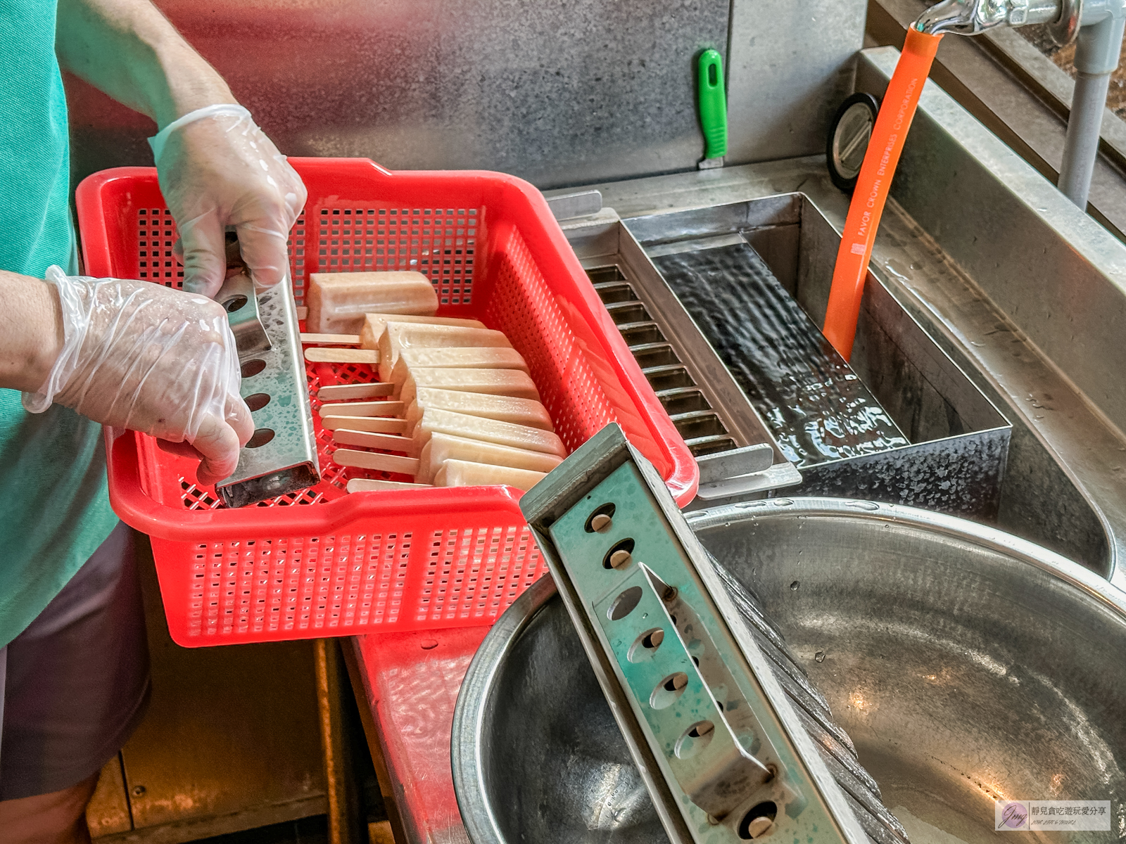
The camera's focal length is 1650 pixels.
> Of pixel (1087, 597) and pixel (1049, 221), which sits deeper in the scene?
pixel (1049, 221)
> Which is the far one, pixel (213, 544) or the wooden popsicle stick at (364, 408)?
the wooden popsicle stick at (364, 408)
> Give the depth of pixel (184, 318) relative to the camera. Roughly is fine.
about 981 millimetres
